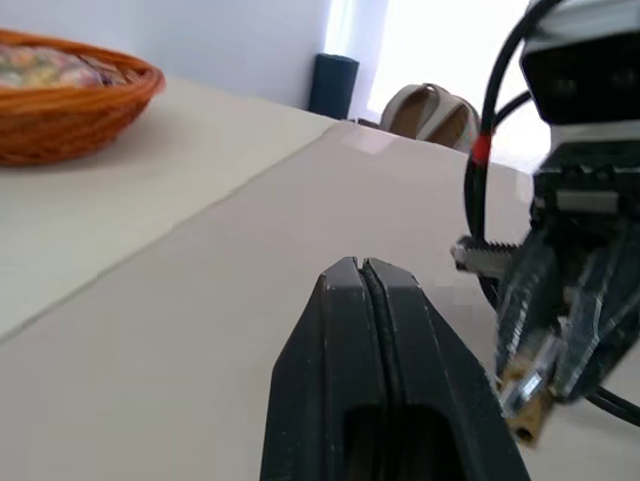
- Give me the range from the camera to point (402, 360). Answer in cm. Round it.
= 6
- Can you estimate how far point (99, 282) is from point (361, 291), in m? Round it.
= 0.26
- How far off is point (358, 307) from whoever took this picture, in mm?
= 73
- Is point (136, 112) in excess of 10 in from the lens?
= Yep.
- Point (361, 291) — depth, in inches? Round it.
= 3
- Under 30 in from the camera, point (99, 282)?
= Yep.
